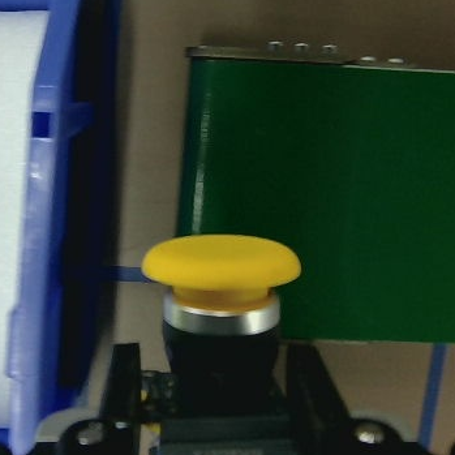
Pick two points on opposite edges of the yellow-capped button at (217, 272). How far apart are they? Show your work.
Actual size ≈ 4.2 cm
Edge pixels: (144, 272), (299, 272)
Size in pixels = 299 − 144 = 155 px
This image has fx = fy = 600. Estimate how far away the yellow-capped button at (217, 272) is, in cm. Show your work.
Distance from the camera = focal length × actual size ÷ size in pixels = 600 × 4.2 ÷ 155 = 16.3 cm
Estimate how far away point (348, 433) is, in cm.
11.2
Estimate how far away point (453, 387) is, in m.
0.416
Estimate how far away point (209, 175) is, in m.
0.320
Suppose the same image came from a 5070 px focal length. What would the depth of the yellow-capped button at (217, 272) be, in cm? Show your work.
Distance from the camera = focal length × actual size ÷ size in pixels = 5070 × 4.2 ÷ 155 = 137.4 cm
